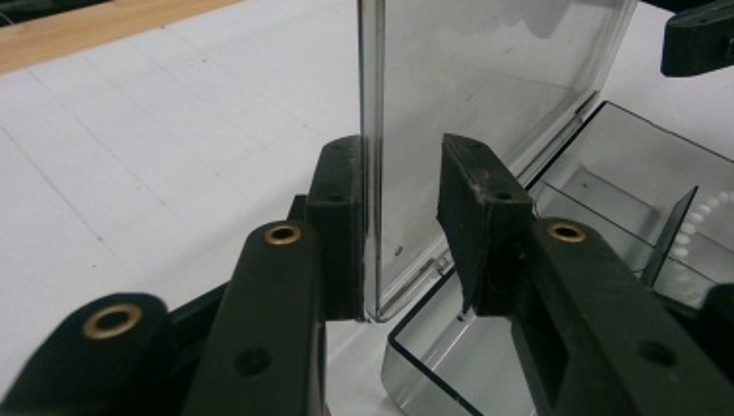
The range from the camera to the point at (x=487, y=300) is 0.084 meters.
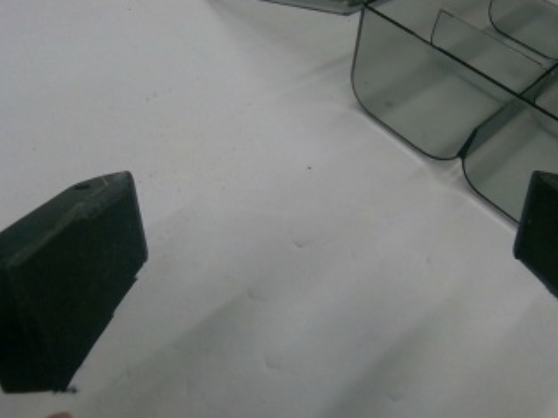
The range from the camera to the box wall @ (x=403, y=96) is 0.151 meters.
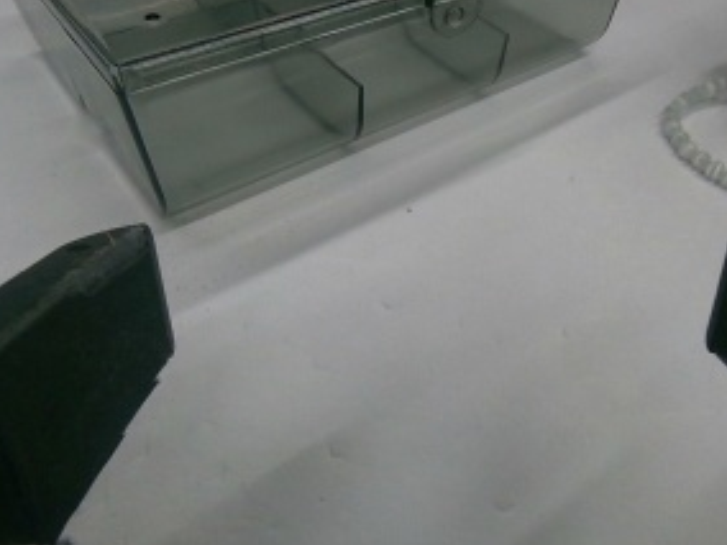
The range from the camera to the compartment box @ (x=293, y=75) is 0.143 meters.
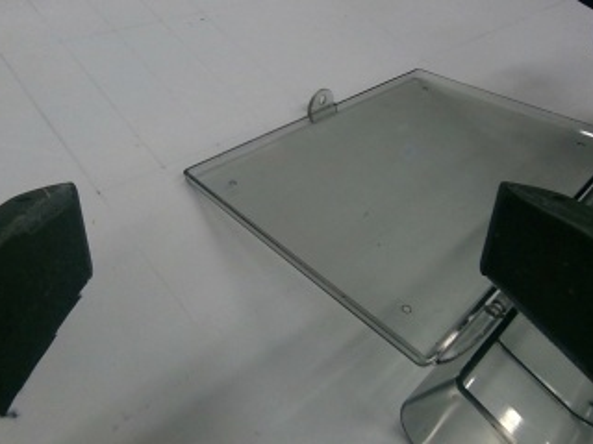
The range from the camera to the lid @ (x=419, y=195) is 0.211 meters.
